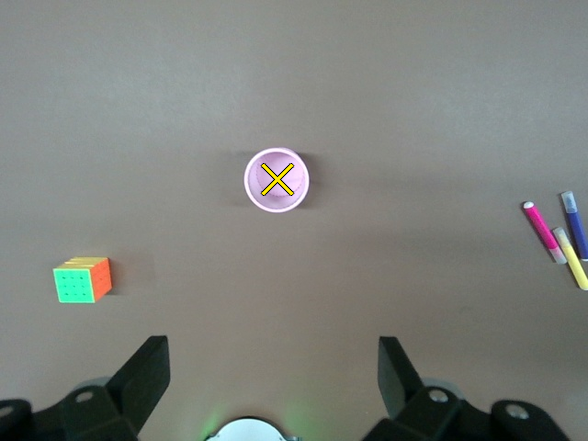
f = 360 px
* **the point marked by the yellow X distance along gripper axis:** 0.433 meters.
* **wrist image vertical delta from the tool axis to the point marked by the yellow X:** Up: 0.098 meters.
